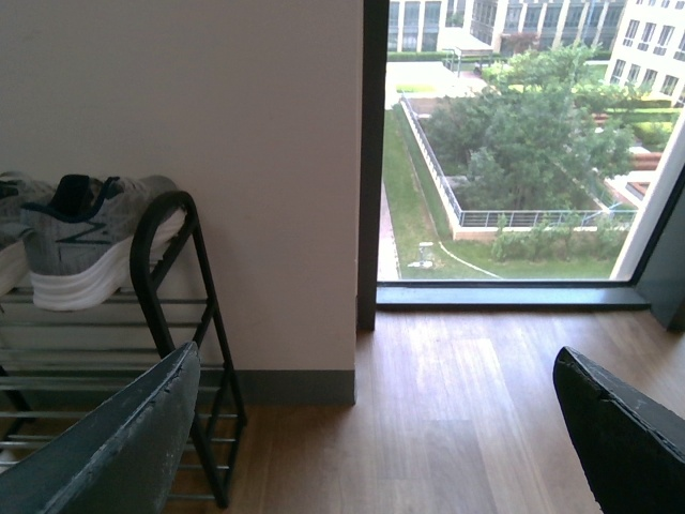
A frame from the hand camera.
- front-most of the spot at (524,465), the spot at (131,211): the spot at (131,211)
- front-most of the spot at (369,495), the spot at (136,257): the spot at (136,257)
- front-most of the spot at (368,320), the end sneaker @ (91,237): the end sneaker @ (91,237)
